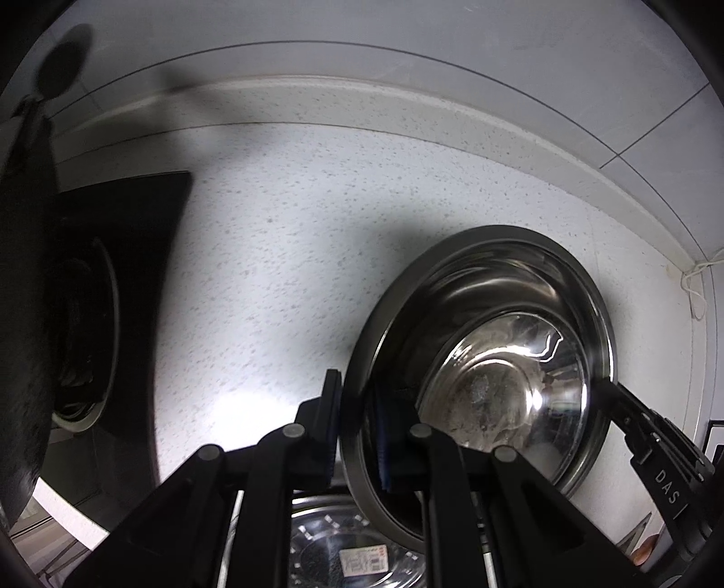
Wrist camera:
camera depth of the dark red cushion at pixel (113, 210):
Not in this picture
the speckled white countertop at pixel (279, 271) depth:
8 inches
point (490, 326) to point (139, 256) dist:
11 inches
point (246, 271) depth:
8 inches
